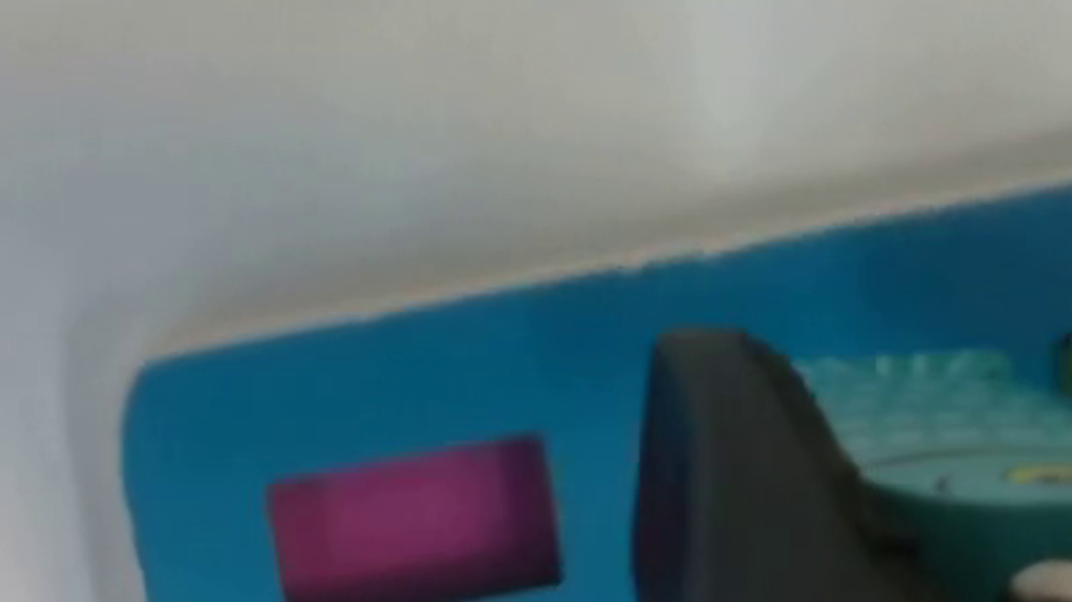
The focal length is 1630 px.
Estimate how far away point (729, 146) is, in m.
0.149
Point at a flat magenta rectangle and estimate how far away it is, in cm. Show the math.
Position in the image: (417, 522)
Endpoints: (277, 558), (554, 507)
Size in the image = sqrt((554 - 277)^2 + (558 - 507)^2) = 282 px
Physical size ≈ 2.3 cm
Distance = focal length * physical size / size in the image = 1630 * 2.3 / 282 = 13.3 cm
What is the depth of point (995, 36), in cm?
14.8
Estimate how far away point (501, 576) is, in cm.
13.1
